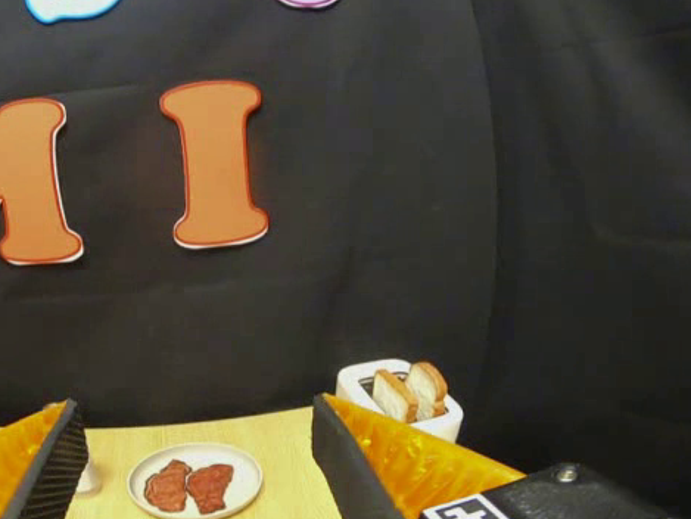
How far is point (123, 118) away from point (445, 239) (cm)? Just the number. -> 65.9
Distance from camera to point (153, 338) minus distance to point (204, 504): what is it (cm)? Just the number. -> 20.8
please estimate depth for point (123, 118)
(Unit: cm) Just the number. -> 65.5
